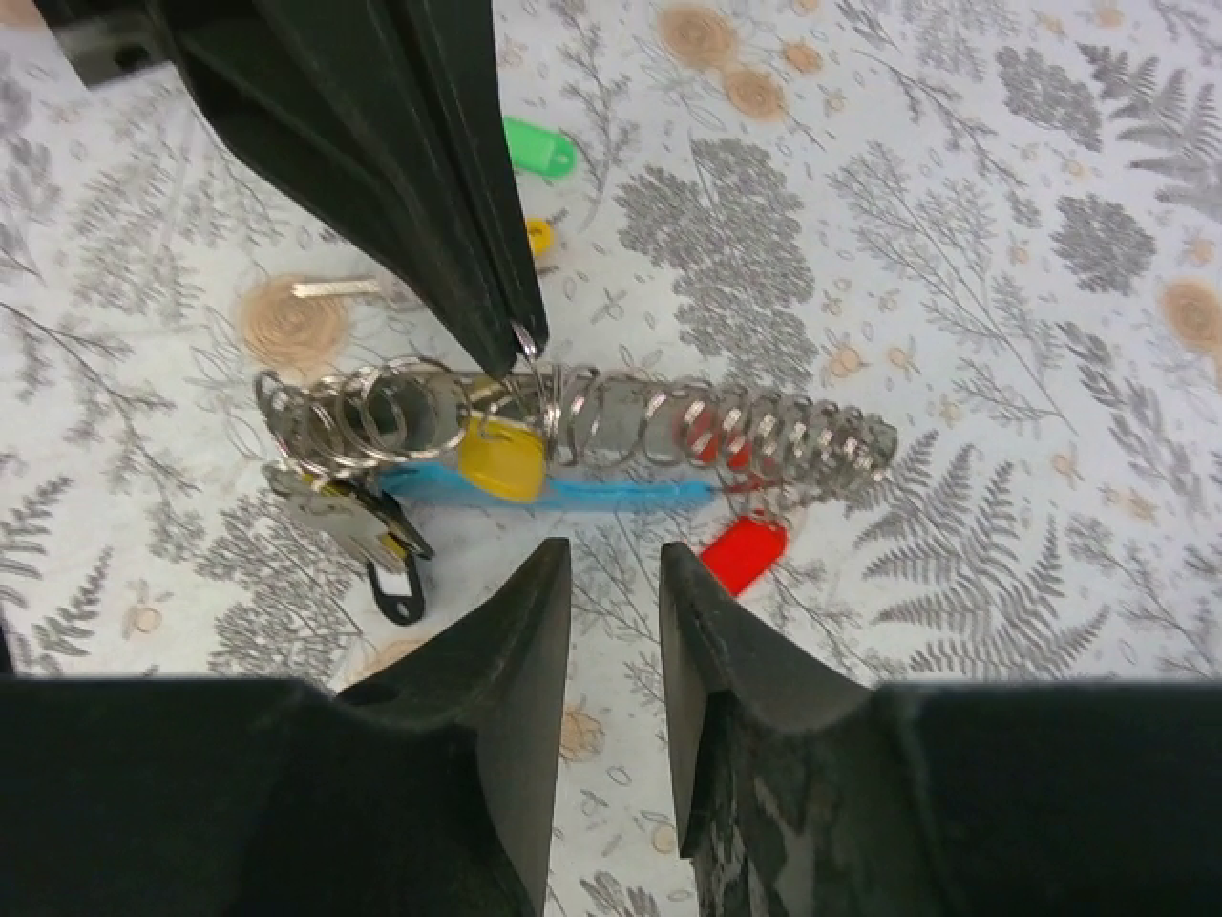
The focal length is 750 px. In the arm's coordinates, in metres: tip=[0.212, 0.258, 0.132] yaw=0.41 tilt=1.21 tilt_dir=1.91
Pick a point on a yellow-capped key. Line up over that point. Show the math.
Yellow-capped key: at (501, 459)
Spot straight below the gripper: (551, 630)
Gap right in the image ≈ -0.024 m
Gap up in the image ≈ 0.022 m
Image right, in the arm's axes = (cos(yaw), sin(yaw)) = (cos(0.41), sin(0.41)) = (0.917, 0.399)
Image up, in the arm's axes = (-sin(yaw), cos(yaw)) = (-0.399, 0.917)
Move = gap right × image right + gap up × image up = -0.024 × (0.917, 0.399) + 0.022 × (-0.399, 0.917) = (-0.031, 0.011) m
Goal = tip + move = (0.212, 0.258) + (-0.031, 0.011) = (0.181, 0.269) m
Distance to move = √((-0.031)² + 0.011²) = 0.033 m
Lined up to begin with (within 0.02 m)? 0.033 ≥ 0.02, so no
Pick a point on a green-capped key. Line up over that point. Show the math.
Green-capped key: at (537, 148)
Spot straight below the gripper: (551, 630)
Gap right in the image ≈ -0.013 m
Gap up in the image ≈ 0.200 m
Image right, in the arm's axes = (cos(yaw), sin(yaw)) = (cos(0.41), sin(0.41)) = (0.917, 0.399)
Image up, in the arm's axes = (-sin(yaw), cos(yaw)) = (-0.399, 0.917)
Move = gap right × image right + gap up × image up = -0.013 × (0.917, 0.399) + 0.200 × (-0.399, 0.917) = (-0.092, 0.178) m
Goal = tip + move = (0.212, 0.258) + (-0.092, 0.178) = (0.120, 0.436) m
Distance to move = √((-0.092)² + 0.178²) = 0.200 m
Lined up to begin with (within 0.02 m)? 0.200 ≥ 0.02, so no
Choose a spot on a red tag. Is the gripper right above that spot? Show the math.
Red tag: at (747, 554)
Spot straight below the gripper: (551, 630)
Gap right in the image ≈ 0.072 m
Gap up in the image ≈ 0.029 m
Image right, in the arm's axes = (cos(yaw), sin(yaw)) = (cos(0.41), sin(0.41)) = (0.917, 0.399)
Image up, in the arm's axes = (-sin(yaw), cos(yaw)) = (-0.399, 0.917)
Move = gap right × image right + gap up × image up = 0.072 × (0.917, 0.399) + 0.029 × (-0.399, 0.917) = (0.054, 0.055) m
Goal = tip + move = (0.212, 0.258) + (0.054, 0.055) = (0.266, 0.313) m
Distance to move = √(0.054² + 0.055²) = 0.077 m
Lined up (within 0.02 m)? 0.077 ≥ 0.02, so no
